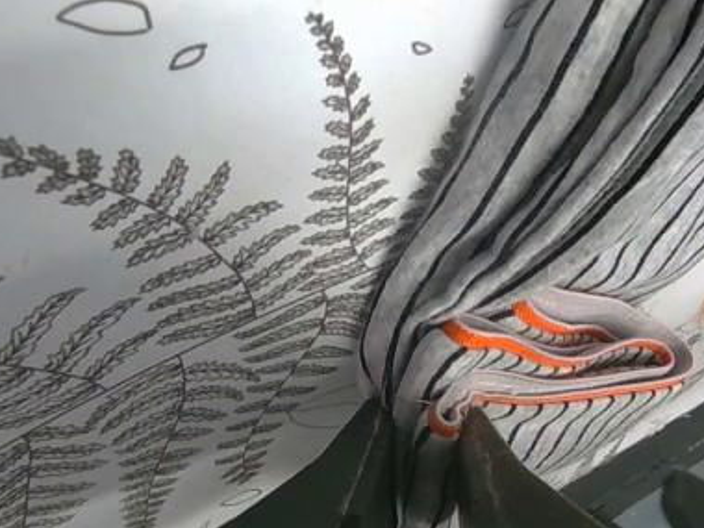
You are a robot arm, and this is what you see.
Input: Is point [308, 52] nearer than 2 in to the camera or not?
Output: No.
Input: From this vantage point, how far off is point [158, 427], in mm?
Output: Around 124 mm.
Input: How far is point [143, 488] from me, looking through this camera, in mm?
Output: Around 134 mm.
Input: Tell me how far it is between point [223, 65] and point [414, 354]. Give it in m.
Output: Around 0.067 m.
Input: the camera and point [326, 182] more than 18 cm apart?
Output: No.
